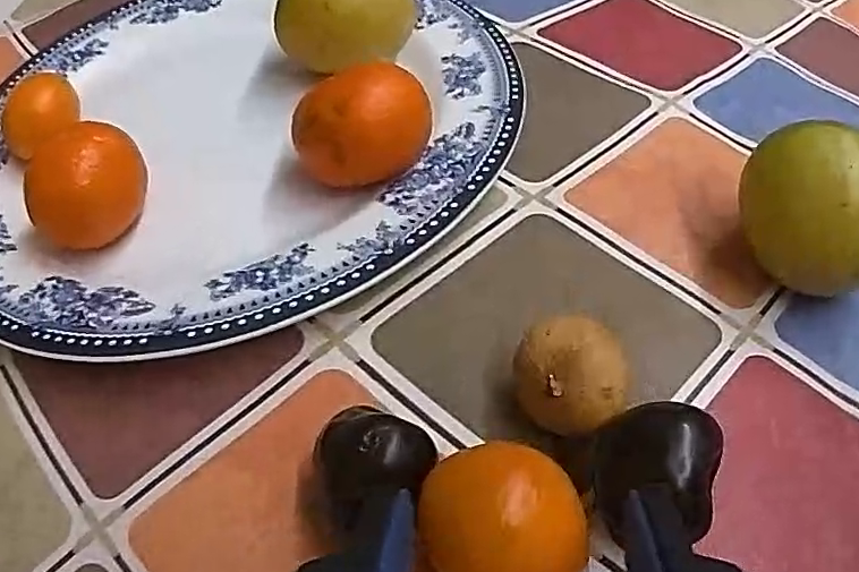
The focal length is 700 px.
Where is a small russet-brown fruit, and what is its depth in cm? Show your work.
Location: (572, 375)
Endpoints: (571, 314), (571, 438)
Apparent span = 438 − 314 = 124 px
Physical span ≈ 2.7 cm
Depth = focal length × physical span / apparent span = 700 × 2.7 / 124 = 15.2 cm
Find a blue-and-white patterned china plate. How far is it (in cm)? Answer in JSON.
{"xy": [210, 305], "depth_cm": 16.3}
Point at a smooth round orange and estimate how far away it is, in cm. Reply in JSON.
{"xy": [504, 528], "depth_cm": 11.7}
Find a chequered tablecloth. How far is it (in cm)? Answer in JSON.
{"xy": [856, 475], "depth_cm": 15.8}
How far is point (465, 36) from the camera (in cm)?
24.6
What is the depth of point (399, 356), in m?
0.17
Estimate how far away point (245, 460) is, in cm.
15.1
